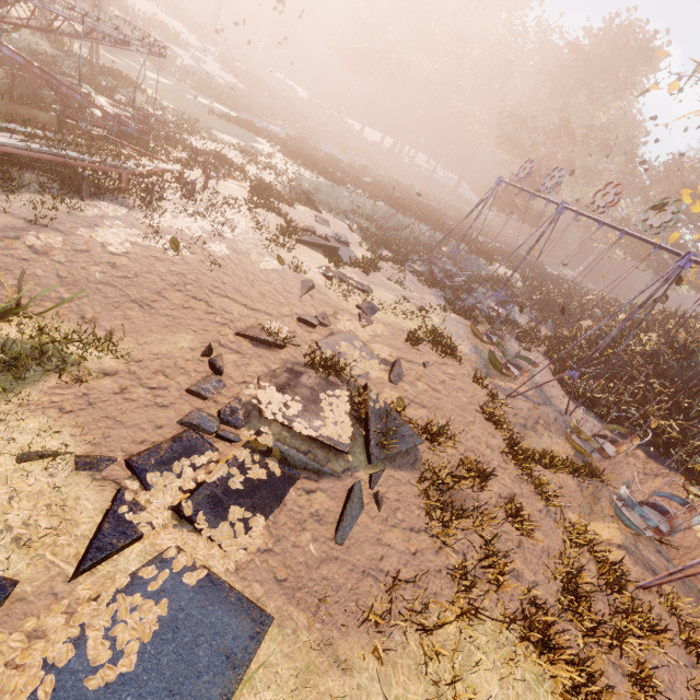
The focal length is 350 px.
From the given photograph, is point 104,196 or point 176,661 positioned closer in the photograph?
point 176,661

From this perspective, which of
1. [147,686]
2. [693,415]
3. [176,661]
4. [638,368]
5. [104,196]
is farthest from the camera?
[638,368]

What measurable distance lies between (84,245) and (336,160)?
33143 mm

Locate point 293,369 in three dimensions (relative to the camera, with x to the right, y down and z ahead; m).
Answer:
(-1.32, 0.45, 8.23)

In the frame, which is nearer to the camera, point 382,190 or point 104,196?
point 104,196

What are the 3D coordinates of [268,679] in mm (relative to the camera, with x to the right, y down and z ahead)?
(-892, 3610, 3832)

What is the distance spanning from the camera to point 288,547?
16.5ft

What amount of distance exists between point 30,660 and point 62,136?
41.0 feet

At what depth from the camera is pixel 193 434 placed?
5.66 metres

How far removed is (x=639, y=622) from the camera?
6582 millimetres

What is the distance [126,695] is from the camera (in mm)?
3297

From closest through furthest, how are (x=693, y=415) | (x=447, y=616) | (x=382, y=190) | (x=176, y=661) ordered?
(x=176, y=661)
(x=447, y=616)
(x=693, y=415)
(x=382, y=190)

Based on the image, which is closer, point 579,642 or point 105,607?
point 105,607

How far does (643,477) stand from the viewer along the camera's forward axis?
12.5 meters

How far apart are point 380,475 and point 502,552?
2716 mm

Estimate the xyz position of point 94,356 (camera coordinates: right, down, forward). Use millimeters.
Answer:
(-4361, 103, 5977)

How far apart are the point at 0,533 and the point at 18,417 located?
1804mm

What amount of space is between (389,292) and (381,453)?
31.5 feet

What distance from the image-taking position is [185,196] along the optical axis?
507 inches

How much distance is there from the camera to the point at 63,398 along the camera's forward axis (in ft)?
17.4

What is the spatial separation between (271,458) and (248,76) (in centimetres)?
5981

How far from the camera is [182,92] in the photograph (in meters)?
29.0

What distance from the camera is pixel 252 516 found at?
5.09 meters
